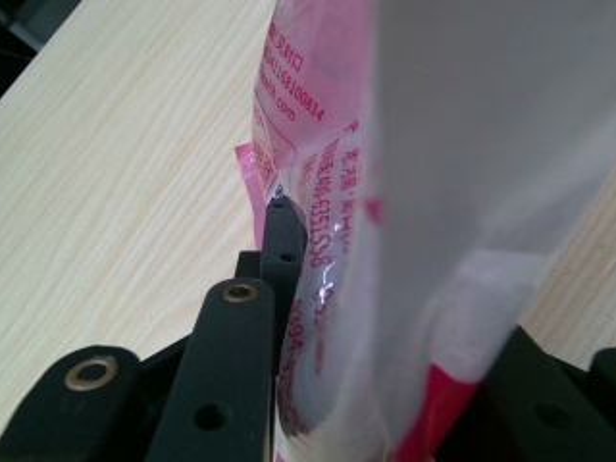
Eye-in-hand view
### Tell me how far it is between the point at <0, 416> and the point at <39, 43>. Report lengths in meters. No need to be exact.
Looks like 1.51 m.

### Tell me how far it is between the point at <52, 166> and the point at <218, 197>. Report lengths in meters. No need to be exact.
Looks like 0.15 m.

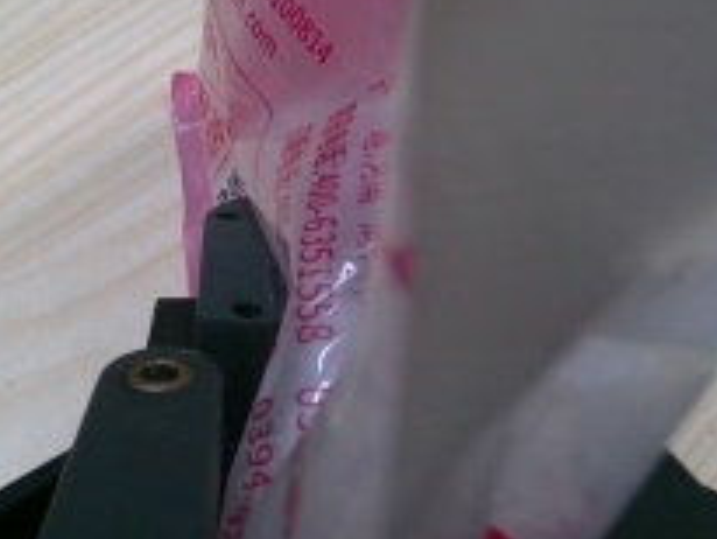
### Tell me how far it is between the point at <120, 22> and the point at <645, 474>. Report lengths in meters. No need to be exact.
Looks like 0.17 m.

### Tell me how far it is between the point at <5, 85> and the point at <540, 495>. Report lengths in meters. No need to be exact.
Looks like 0.17 m.

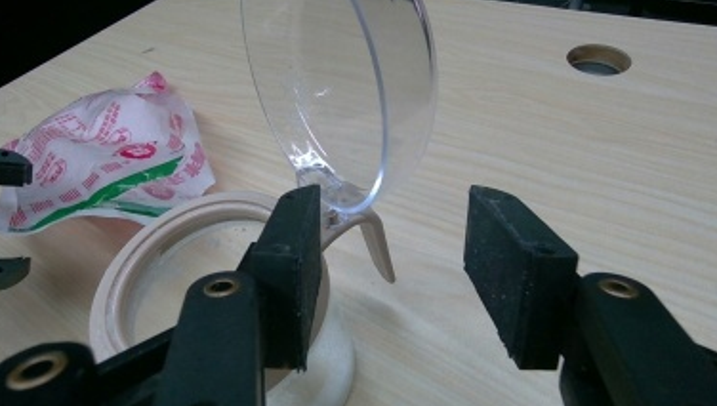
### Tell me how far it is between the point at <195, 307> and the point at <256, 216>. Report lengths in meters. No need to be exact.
Looks like 0.10 m.

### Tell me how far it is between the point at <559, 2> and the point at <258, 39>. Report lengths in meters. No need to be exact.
Looks like 1.80 m.

